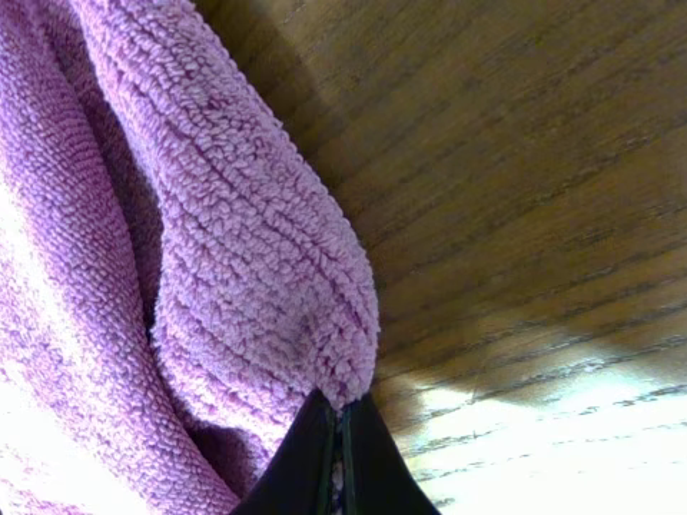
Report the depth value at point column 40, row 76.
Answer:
approximately 10.7 centimeters
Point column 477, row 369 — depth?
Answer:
approximately 9.6 centimeters
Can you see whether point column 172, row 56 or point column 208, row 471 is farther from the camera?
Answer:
point column 208, row 471
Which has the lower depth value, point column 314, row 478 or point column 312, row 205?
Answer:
point column 314, row 478
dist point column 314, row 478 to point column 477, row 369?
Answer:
approximately 4.8 centimeters
